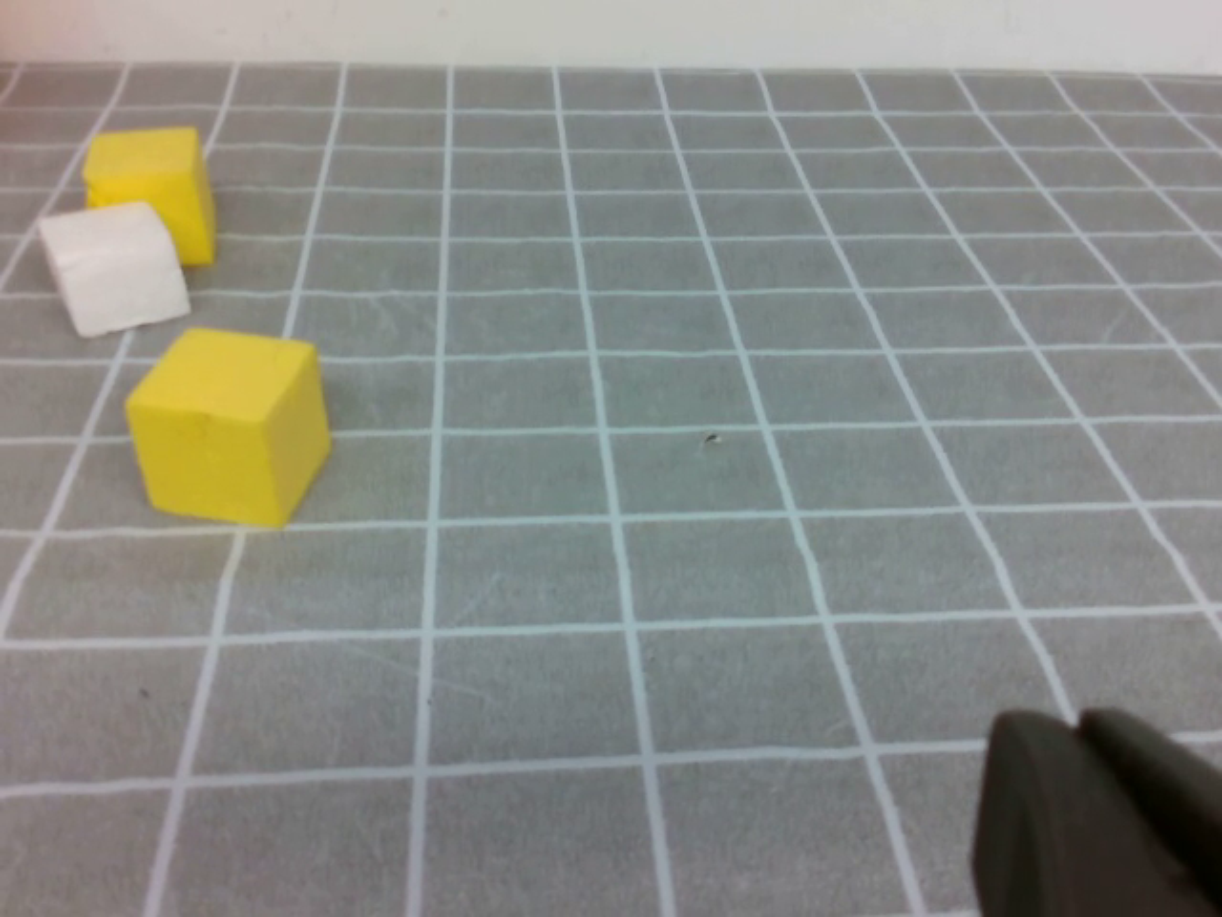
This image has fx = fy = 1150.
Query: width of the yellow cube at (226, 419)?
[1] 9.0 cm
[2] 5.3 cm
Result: [2]
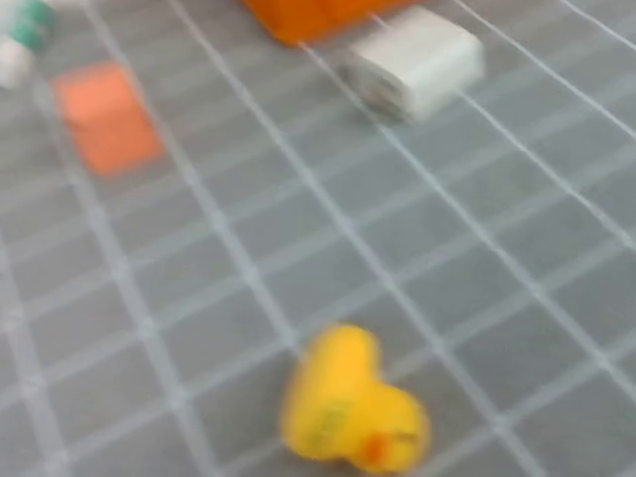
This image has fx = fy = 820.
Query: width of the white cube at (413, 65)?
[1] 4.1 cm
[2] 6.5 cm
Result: [2]
